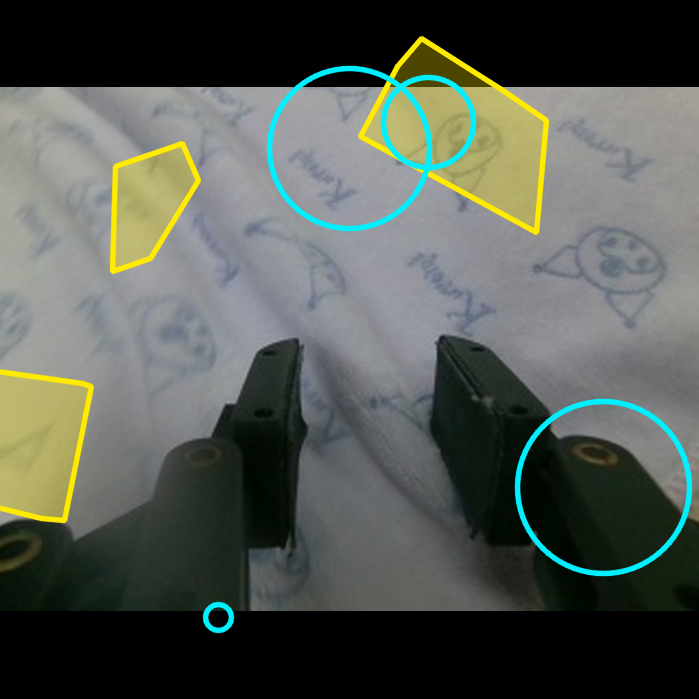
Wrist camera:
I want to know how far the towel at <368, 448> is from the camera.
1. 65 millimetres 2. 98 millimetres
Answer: 2. 98 millimetres
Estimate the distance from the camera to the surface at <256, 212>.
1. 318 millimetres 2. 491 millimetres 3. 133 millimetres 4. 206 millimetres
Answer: 3. 133 millimetres
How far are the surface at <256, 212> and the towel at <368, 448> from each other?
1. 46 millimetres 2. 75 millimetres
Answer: 2. 75 millimetres
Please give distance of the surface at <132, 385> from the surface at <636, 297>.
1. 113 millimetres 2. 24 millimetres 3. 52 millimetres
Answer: 1. 113 millimetres
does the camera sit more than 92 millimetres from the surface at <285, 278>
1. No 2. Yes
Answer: 2. Yes
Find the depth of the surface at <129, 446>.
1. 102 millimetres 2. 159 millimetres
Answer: 1. 102 millimetres
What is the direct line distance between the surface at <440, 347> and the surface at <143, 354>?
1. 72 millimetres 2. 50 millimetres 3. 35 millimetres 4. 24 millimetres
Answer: 1. 72 millimetres
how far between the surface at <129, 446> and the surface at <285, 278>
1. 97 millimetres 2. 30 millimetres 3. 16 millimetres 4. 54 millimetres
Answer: 4. 54 millimetres
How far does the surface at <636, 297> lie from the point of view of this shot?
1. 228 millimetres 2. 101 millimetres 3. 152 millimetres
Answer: 2. 101 millimetres
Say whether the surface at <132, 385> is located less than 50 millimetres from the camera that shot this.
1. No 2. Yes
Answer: 1. No
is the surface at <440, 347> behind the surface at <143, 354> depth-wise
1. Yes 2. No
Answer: 2. No
